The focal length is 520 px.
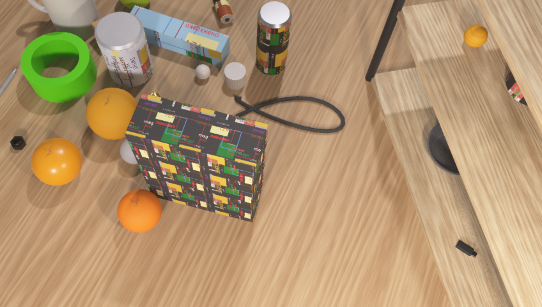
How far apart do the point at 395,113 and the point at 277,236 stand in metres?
0.293

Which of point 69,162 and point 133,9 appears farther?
point 133,9

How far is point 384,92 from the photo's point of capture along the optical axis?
88.3cm

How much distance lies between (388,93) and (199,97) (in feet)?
1.062

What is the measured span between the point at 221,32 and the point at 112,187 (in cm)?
34.2

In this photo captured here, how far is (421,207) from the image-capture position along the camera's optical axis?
0.796 metres

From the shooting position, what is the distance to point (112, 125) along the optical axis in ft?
2.544

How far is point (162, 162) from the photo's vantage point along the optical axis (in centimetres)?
65.6

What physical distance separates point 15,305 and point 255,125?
426 millimetres

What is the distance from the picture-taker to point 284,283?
747mm

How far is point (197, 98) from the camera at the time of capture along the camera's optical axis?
87.3cm

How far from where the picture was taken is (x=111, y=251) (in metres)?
0.754

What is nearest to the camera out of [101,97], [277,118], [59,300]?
[59,300]

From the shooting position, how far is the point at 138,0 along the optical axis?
2.991 ft

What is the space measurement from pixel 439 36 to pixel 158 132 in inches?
16.26

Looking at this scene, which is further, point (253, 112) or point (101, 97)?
point (253, 112)

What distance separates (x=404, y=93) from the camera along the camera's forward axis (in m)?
0.885

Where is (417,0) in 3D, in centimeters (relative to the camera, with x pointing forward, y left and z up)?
(99.1, -28.1, 29.4)

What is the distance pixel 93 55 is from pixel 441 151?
61.2 centimetres

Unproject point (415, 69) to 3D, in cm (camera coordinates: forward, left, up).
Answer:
(90.7, -25.5, 14.8)

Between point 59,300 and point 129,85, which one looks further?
point 129,85

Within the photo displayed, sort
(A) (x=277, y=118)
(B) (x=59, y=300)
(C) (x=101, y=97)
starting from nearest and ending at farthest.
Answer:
1. (B) (x=59, y=300)
2. (C) (x=101, y=97)
3. (A) (x=277, y=118)

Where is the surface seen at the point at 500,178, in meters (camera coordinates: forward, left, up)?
(0.635, -0.283, -0.030)
